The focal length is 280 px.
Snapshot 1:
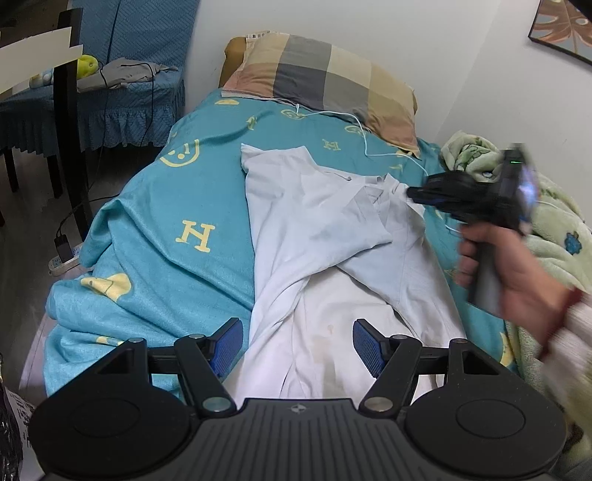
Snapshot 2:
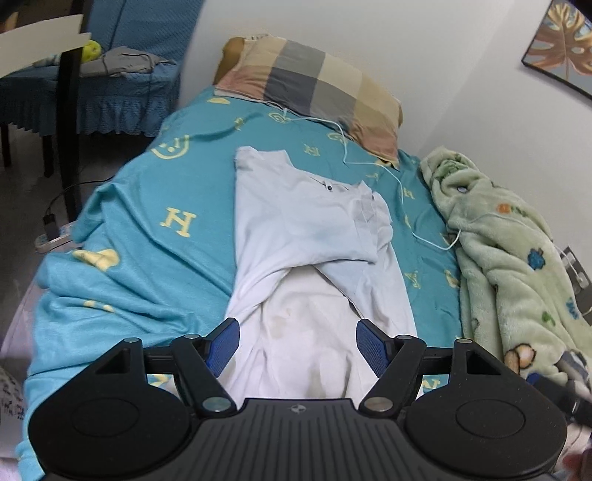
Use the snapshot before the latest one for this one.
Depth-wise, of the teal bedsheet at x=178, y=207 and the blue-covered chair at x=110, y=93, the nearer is the teal bedsheet.
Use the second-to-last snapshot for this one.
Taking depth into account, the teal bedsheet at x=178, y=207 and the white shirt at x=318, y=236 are 19.1 centimetres apart.
